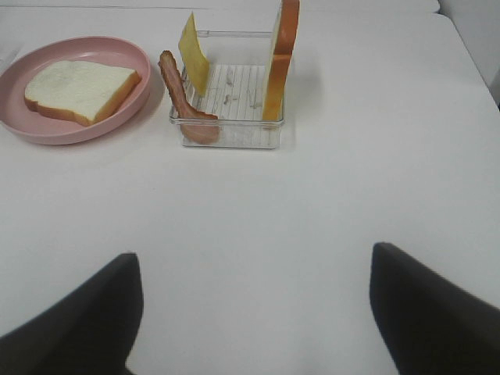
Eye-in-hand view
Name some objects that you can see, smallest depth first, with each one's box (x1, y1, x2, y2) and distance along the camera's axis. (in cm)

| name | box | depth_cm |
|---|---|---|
| white bread slice | [262, 0, 299, 120] | 41.2 |
| white bread slice | [24, 60, 141, 126] | 50.7 |
| pink plate | [0, 37, 151, 145] | 50.9 |
| yellow cheese slice | [178, 12, 209, 96] | 53.3 |

